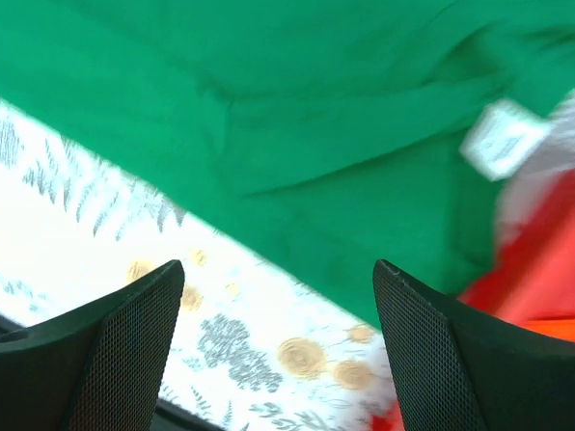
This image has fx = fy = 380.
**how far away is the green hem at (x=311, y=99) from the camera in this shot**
about 24.4 cm

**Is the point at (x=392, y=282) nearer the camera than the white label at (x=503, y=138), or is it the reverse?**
the point at (x=392, y=282)

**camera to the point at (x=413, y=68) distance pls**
about 22.4 cm

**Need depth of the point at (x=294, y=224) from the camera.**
about 26.9 cm

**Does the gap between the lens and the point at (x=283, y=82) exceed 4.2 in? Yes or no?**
yes

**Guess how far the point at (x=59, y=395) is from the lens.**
about 6.6 cm

